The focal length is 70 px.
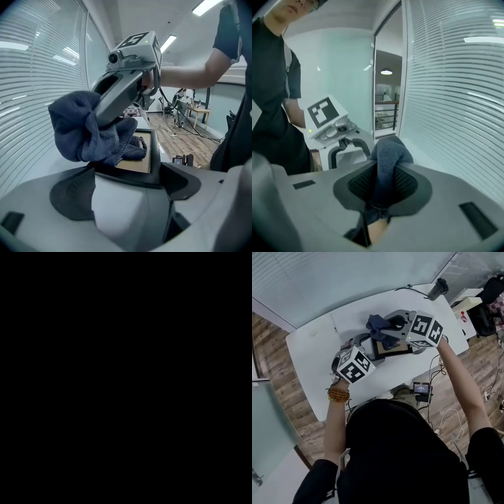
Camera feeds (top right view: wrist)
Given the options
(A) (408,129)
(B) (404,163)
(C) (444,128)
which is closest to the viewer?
(B) (404,163)

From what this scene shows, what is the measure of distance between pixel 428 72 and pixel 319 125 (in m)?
0.525

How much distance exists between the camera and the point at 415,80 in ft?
1.305

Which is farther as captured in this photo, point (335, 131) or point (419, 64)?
point (419, 64)

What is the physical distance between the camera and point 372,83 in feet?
4.146

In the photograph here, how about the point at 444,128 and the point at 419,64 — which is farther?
the point at 419,64

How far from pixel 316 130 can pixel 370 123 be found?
4.842 feet

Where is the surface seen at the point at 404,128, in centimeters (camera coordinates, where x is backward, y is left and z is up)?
(-59.2, -21.9, -2.3)

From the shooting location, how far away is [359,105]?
4.480ft

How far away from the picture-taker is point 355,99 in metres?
1.299

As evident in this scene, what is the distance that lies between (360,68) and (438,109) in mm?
1358

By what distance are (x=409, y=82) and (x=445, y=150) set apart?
49.3 cm

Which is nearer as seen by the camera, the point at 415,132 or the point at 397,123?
the point at 415,132

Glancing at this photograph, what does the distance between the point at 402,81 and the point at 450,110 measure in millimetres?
389

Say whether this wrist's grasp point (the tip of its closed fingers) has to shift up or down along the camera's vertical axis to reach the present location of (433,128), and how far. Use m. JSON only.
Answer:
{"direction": "up", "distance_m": 0.033}

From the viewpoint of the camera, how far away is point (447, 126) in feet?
0.904

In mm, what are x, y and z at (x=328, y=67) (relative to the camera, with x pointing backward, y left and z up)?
(-910, 840, 954)

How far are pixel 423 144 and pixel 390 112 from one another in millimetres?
1762

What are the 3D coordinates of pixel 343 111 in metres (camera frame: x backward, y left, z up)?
(-0.154, 0.075, 0.031)

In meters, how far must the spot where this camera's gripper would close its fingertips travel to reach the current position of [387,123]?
2.141

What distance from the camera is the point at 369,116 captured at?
1.525 m

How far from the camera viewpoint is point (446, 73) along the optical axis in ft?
0.711

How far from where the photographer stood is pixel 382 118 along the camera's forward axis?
2.099 metres

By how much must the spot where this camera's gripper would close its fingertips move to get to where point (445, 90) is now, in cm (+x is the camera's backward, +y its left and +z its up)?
(-14.0, -31.6, 21.9)

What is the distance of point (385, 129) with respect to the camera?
2.243 metres

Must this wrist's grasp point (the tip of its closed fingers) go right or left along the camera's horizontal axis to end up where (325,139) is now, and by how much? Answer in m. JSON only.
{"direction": "left", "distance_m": 0.119}

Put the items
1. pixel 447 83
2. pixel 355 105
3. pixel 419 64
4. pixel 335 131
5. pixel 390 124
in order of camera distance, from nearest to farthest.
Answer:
pixel 335 131 < pixel 447 83 < pixel 419 64 < pixel 355 105 < pixel 390 124
